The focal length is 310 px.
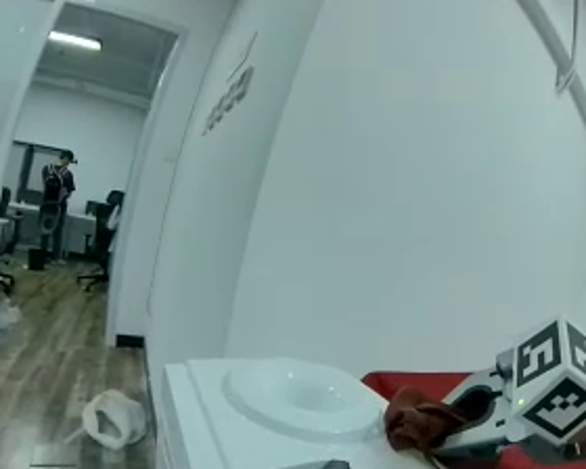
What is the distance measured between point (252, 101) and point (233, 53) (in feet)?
2.663

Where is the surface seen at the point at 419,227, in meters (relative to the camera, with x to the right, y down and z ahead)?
(0.321, -0.029, 0.788)

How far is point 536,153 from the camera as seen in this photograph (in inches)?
41.51

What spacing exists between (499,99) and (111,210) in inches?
149.46

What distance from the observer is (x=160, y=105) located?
2.287 m

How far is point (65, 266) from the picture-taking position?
441.5 centimetres

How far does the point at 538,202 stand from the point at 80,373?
2.588 m

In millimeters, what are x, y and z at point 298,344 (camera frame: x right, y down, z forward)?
(7, 233, 655)

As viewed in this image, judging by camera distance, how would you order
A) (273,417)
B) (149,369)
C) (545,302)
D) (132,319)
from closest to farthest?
(273,417) < (545,302) < (149,369) < (132,319)

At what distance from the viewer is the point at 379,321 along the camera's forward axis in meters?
0.760

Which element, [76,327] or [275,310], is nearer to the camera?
[275,310]

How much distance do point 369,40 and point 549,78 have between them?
0.980m

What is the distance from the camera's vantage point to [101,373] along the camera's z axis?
1.759 meters

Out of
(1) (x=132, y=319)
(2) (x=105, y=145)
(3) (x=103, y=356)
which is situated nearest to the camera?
(3) (x=103, y=356)

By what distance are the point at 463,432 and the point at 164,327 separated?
1.344 m

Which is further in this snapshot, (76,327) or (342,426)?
(76,327)

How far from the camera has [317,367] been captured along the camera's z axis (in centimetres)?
41.4

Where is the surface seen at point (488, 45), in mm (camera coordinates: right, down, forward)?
(565, -629, 859)

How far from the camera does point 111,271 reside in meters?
2.240

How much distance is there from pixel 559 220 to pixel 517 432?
1512mm

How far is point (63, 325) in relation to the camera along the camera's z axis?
7.713 ft

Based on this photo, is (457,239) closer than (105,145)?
Yes

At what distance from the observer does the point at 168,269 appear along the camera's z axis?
1.511 meters
